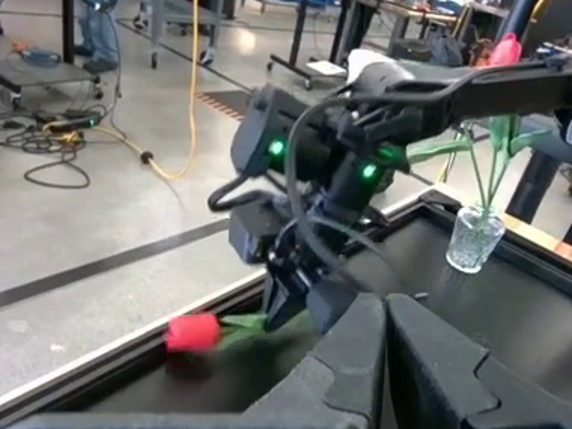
Measured from the camera, the farther of the surface at (151, 48) and the surface at (562, 27) is the surface at (562, 27).
The surface at (339, 231) appears at a camera distance of 0.4 m.
From where the picture was taken, the surface at (261, 334) is about 0.5 m away.
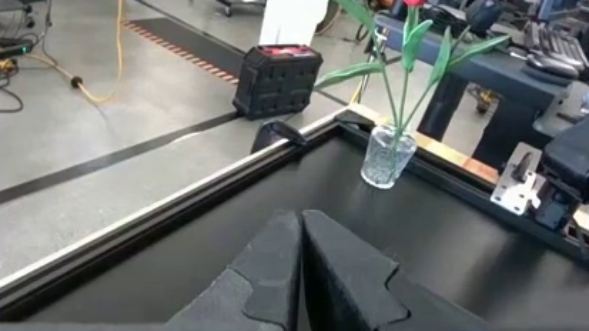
Measured from the camera, the farther of the surface at (228, 23) and the surface at (536, 136) is the surface at (228, 23).
The surface at (188, 286) appears at a camera distance of 0.5 m.
From where the picture was taken, the surface at (223, 30) is about 3.8 m away.
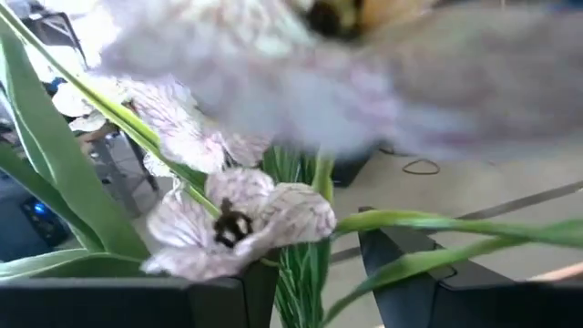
The surface at (48, 239) appears at a camera distance of 2.5 m.
From where the picture was taken, the surface at (35, 239) is about 2.4 m away.
